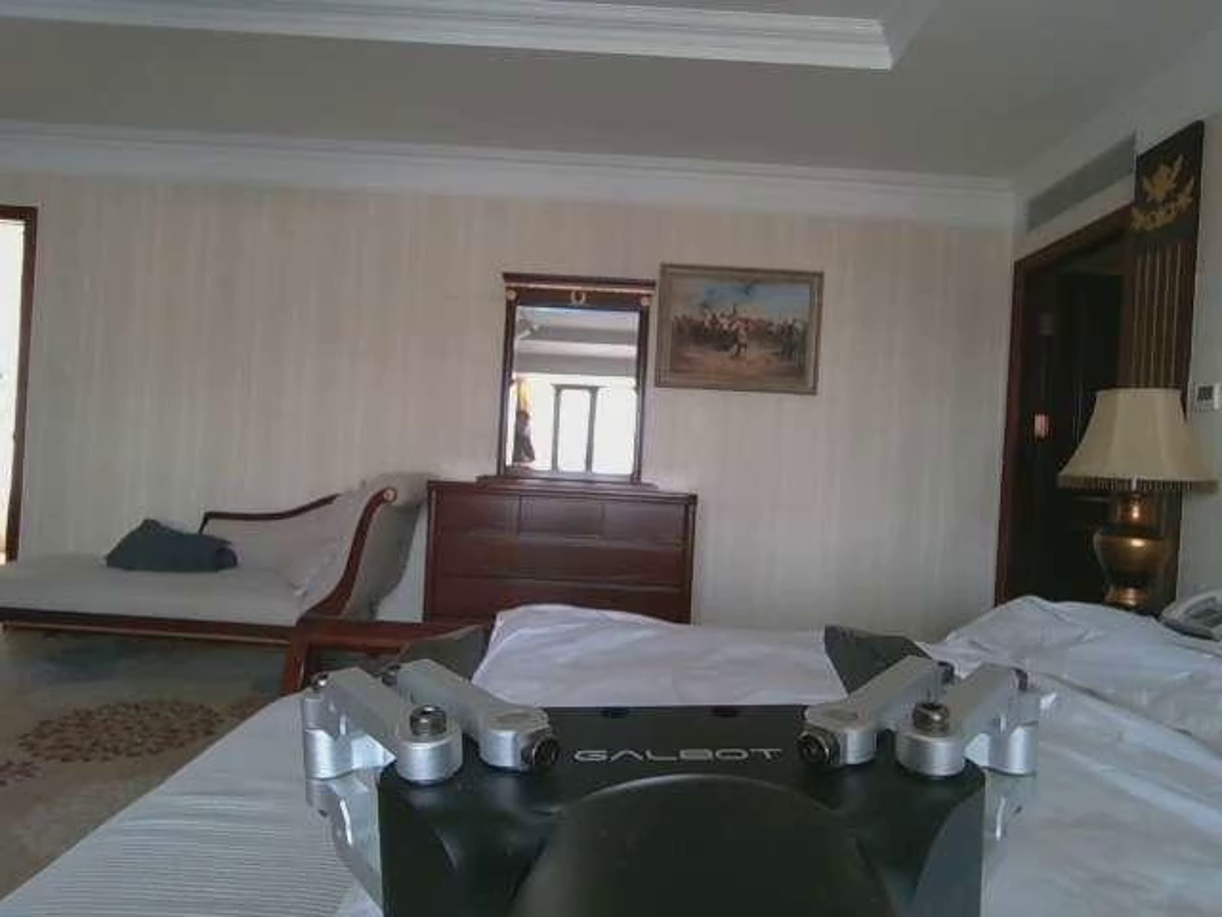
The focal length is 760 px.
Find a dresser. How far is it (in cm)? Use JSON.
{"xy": [510, 543], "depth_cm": 317.8}
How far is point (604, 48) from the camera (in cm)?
267.8
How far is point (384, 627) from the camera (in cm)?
173.6
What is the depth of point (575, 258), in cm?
364.4
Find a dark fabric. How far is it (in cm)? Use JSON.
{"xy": [159, 549], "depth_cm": 328.0}
